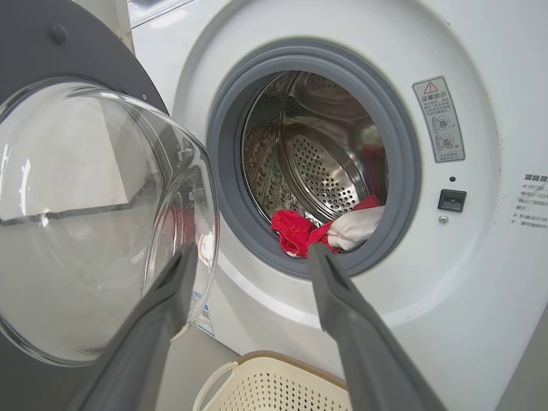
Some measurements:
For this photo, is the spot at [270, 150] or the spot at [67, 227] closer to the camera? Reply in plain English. It's the spot at [67, 227].
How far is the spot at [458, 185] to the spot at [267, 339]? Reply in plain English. I get 0.419 m.
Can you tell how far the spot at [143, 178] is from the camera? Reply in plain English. The camera is 0.256 m from the spot at [143, 178].
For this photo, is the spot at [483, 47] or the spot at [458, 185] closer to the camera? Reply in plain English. The spot at [483, 47], I think.
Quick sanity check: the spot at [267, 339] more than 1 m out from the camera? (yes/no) no
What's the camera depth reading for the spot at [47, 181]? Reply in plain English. The camera is 0.186 m from the spot at [47, 181].
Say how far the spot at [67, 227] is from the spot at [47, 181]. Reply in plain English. I get 0.038 m.
